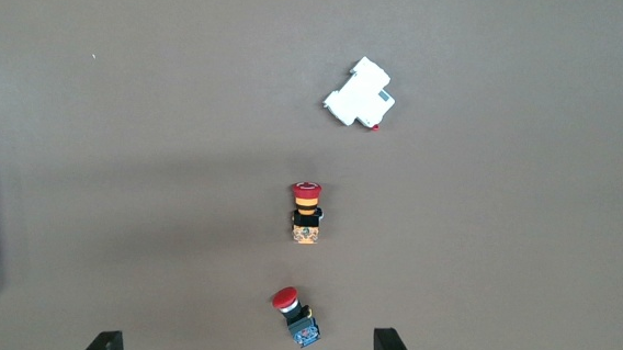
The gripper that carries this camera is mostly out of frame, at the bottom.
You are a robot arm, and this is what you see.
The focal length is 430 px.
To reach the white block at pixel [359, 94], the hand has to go right.
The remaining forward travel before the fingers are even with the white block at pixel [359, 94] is 371 millimeters.
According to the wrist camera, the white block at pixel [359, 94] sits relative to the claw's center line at 125 millimeters up.
